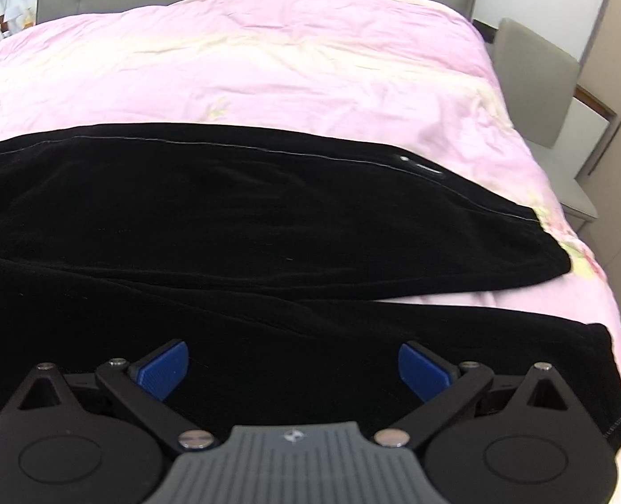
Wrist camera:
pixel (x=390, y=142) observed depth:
41 centimeters
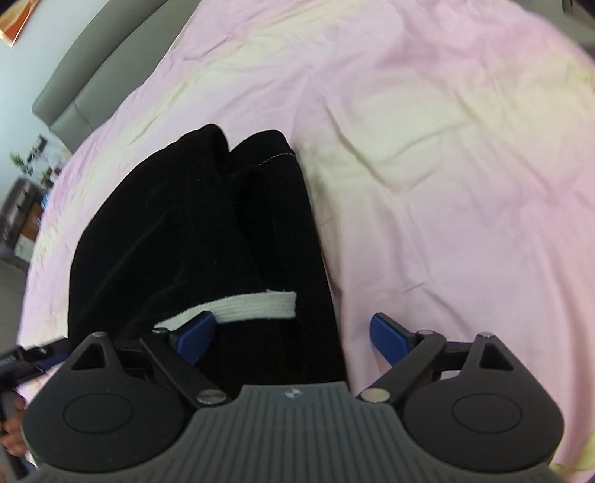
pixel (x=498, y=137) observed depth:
15 centimeters
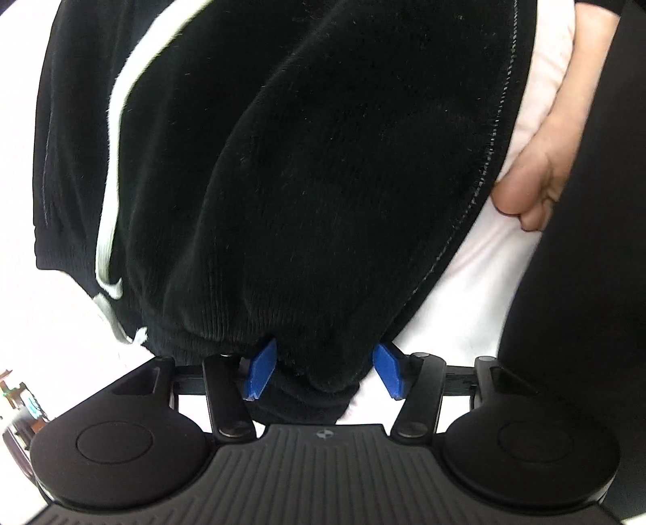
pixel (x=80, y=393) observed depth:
34 centimeters
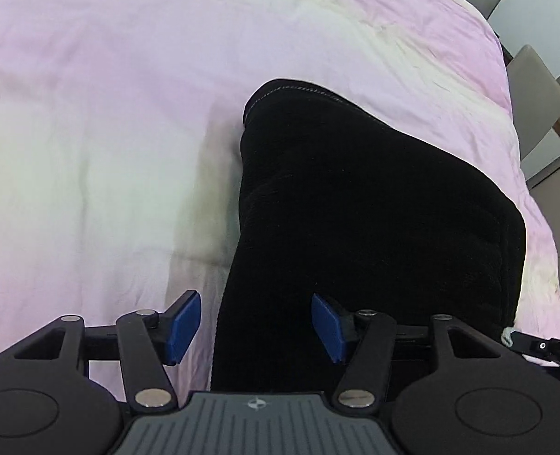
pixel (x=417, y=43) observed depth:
65 centimeters
